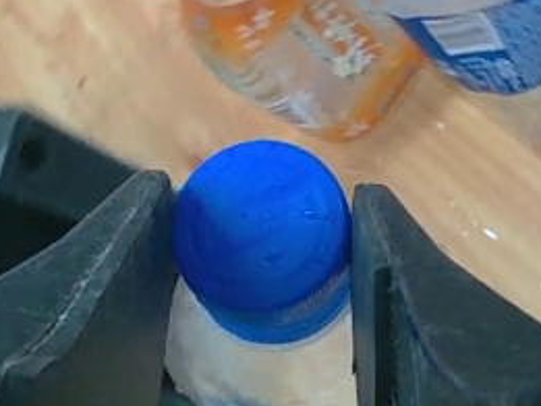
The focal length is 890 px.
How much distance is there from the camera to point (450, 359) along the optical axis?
0.243ft

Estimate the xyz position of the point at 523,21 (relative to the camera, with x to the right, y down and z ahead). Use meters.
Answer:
(0.105, -0.075, 0.360)

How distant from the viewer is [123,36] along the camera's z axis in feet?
2.099

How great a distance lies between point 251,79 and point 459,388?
38.4 cm

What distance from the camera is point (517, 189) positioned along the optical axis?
1.532 feet

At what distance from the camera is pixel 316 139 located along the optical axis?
537 millimetres

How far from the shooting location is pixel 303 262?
14.2 cm

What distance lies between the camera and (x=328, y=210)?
0.474 ft

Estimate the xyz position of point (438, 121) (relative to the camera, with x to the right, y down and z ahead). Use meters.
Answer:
(0.095, -0.047, 0.501)

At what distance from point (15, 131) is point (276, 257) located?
0.308 ft

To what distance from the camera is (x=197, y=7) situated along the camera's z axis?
1.368 feet

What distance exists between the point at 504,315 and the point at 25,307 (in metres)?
0.047

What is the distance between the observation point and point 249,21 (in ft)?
1.334

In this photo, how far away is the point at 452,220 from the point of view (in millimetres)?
478

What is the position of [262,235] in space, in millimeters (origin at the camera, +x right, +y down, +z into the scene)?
(-1, 5, 143)

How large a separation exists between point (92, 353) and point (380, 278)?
0.105ft

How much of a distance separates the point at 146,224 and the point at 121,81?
0.517 metres

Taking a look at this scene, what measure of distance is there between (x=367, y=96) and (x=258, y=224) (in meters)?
0.351
